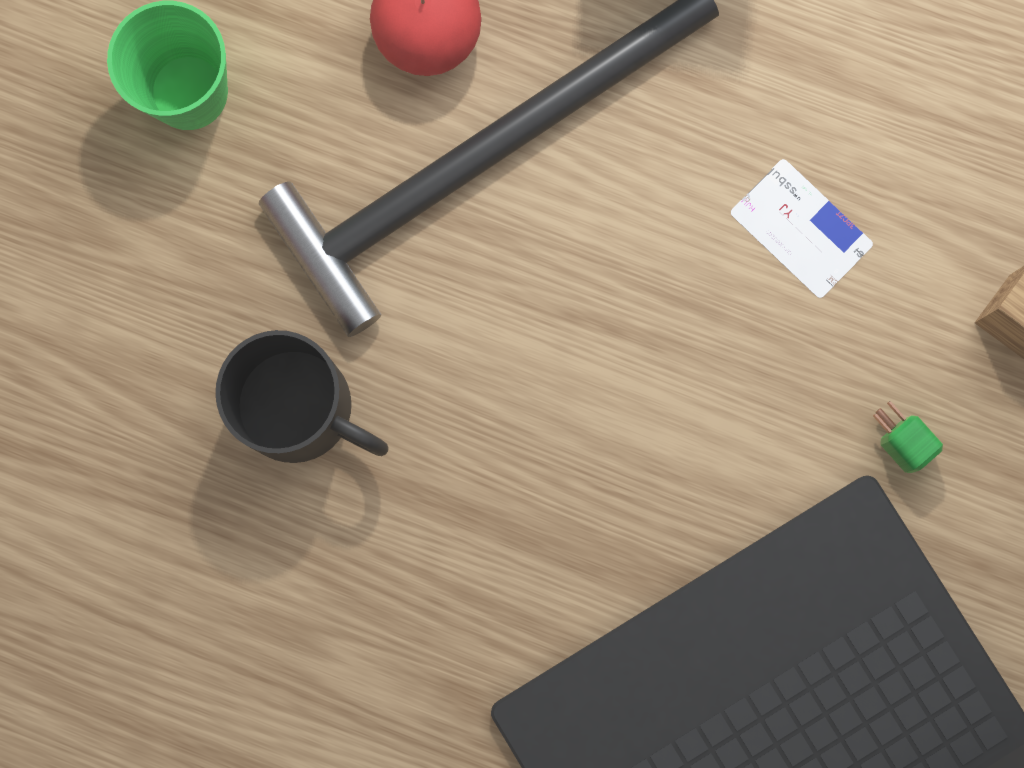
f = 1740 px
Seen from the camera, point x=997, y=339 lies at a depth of 117.7 cm.
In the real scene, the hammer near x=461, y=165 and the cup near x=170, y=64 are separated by 21.7 cm, point to point.
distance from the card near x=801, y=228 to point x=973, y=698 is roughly 33.3 cm
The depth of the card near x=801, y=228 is 118.7 cm.
